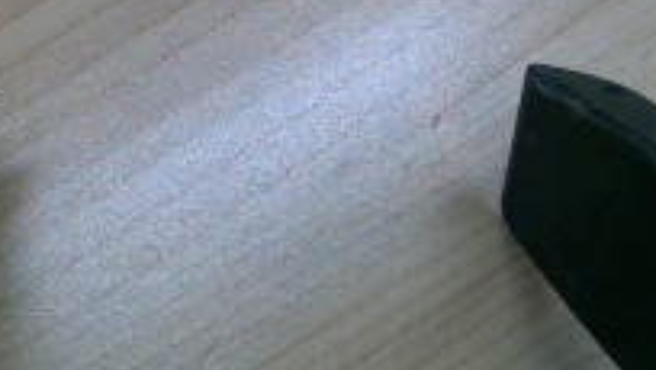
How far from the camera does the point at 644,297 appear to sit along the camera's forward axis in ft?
0.260

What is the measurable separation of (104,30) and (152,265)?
0.041 m

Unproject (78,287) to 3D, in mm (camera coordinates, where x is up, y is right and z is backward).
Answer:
(-15, -36, -97)

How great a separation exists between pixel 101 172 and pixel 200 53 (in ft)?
0.086

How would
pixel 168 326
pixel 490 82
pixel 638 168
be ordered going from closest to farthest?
pixel 638 168 < pixel 168 326 < pixel 490 82

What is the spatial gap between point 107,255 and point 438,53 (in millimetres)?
64

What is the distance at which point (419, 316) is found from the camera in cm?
10.6

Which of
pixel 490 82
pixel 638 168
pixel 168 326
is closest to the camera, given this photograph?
pixel 638 168

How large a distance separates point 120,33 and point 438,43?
5.4 cm

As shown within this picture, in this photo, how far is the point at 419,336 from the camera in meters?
0.105

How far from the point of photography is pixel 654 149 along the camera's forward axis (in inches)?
3.00

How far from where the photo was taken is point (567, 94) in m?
0.087

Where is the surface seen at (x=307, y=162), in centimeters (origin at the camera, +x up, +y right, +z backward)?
(0.4, -0.4, -11.1)

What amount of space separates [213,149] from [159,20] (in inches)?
0.99

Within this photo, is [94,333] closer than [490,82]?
Yes

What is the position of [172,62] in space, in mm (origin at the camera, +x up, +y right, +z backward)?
(20, -26, -112)

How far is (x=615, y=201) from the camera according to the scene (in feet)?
0.265

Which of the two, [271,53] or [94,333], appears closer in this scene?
[94,333]

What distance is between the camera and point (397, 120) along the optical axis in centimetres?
11.6

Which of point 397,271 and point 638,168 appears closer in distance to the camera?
point 638,168

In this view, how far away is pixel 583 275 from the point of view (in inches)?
3.43

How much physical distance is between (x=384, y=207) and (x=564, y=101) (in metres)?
0.034

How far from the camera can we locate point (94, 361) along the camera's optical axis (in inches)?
3.72
